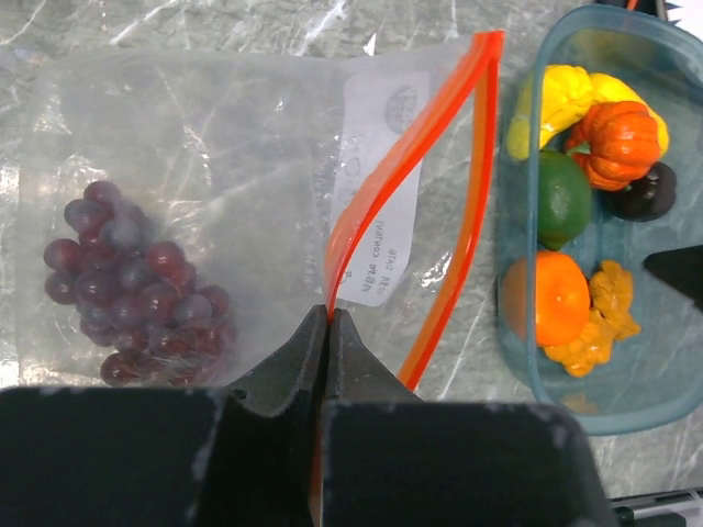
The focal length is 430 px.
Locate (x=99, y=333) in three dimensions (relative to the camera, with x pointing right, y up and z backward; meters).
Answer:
(-0.154, -0.041, -0.262)

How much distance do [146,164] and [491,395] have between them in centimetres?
36.4

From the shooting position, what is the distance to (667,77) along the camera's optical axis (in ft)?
1.489

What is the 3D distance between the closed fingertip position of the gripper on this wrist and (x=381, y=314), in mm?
227

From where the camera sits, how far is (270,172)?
1.101 feet

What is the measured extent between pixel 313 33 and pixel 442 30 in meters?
0.123

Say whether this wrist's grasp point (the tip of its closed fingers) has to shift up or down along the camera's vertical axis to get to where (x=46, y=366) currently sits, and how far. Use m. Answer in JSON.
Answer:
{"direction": "down", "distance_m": 0.050}

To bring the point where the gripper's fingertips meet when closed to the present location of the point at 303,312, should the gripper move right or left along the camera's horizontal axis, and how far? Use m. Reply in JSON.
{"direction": "left", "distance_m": 0.031}

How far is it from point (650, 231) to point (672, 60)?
0.590ft

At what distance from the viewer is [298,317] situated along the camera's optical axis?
34.7cm

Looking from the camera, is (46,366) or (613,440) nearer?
(46,366)

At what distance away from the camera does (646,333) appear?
49.5 cm

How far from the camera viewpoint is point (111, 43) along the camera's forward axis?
0.964 ft

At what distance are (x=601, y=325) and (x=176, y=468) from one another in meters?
0.486

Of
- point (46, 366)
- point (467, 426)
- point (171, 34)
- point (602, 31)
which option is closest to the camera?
point (467, 426)

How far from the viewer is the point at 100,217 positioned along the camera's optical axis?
266 millimetres

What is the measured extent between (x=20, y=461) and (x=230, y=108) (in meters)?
0.329

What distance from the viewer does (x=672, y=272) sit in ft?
1.015

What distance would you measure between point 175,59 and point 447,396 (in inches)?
14.16

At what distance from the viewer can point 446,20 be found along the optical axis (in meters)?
0.388

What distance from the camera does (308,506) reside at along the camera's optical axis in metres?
0.075

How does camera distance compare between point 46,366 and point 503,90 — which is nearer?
point 46,366

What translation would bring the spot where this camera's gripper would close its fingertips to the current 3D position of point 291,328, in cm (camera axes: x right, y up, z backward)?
(-4.1, -3.2, -19.6)

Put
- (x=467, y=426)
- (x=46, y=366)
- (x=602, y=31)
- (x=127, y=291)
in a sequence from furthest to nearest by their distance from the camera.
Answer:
1. (x=602, y=31)
2. (x=46, y=366)
3. (x=127, y=291)
4. (x=467, y=426)

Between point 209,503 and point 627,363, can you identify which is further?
point 627,363

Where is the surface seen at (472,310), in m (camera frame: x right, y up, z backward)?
(0.117, -0.042, -0.407)

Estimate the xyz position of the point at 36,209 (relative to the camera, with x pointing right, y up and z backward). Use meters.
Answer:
(-0.207, 0.038, -0.281)
